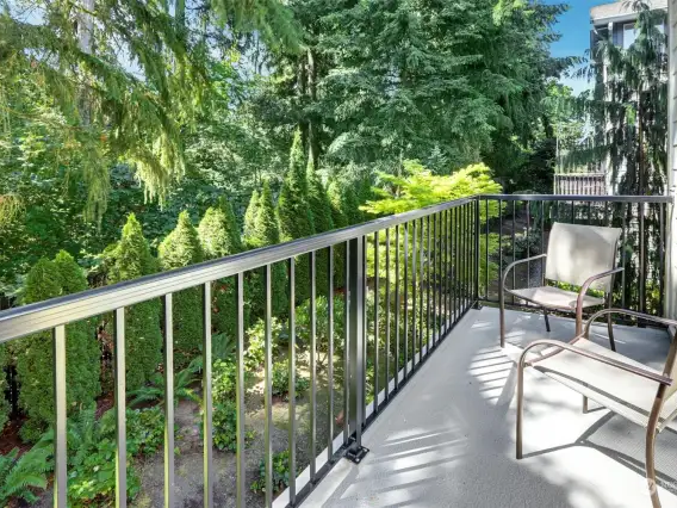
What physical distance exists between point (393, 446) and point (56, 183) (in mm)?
7534

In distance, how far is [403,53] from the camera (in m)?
10.4

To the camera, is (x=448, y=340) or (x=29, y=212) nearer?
(x=448, y=340)

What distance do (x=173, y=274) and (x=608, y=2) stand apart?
15.9 metres

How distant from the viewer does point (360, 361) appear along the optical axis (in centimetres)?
210

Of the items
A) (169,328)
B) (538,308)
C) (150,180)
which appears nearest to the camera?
(169,328)

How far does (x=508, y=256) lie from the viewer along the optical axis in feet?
37.0

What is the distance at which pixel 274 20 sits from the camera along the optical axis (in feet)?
18.7

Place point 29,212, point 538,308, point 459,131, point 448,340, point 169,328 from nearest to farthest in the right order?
1. point 169,328
2. point 448,340
3. point 538,308
4. point 29,212
5. point 459,131

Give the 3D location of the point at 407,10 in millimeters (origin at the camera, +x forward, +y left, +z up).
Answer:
(9957, -1395, 4955)

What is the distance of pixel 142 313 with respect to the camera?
188 inches

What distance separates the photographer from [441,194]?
561cm

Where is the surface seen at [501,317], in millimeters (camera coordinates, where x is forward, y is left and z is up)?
(3248, -1083, -424)

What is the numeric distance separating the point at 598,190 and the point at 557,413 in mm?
11747

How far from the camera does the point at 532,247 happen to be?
1134cm

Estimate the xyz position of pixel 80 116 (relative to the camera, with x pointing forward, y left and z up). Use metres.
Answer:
(4.86, 2.53, 1.35)

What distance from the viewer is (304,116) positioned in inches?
497

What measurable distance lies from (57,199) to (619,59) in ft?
30.0

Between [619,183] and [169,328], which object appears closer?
[169,328]

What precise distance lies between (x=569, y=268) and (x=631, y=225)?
18.0ft

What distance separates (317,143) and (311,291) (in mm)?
11798

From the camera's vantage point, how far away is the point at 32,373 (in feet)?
13.2

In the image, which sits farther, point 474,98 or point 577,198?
point 474,98
